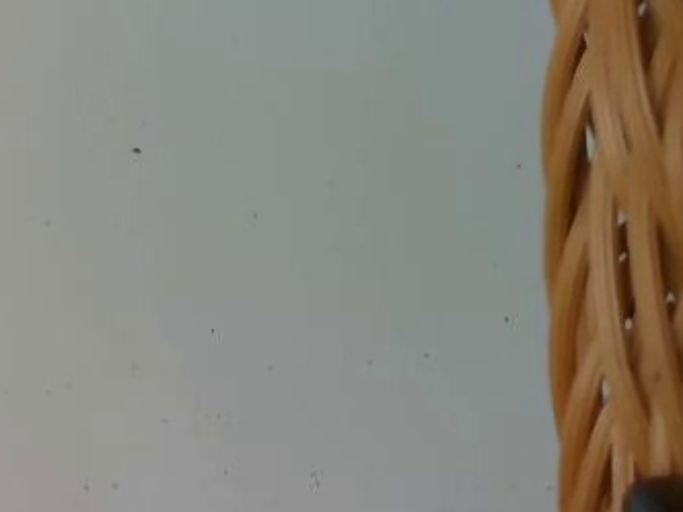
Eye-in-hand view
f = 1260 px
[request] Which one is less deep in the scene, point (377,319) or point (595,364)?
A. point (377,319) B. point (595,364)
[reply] B
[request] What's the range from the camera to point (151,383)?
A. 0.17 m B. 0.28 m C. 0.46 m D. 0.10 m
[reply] B
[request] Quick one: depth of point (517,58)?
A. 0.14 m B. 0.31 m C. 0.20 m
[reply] B
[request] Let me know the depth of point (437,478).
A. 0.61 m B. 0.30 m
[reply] B
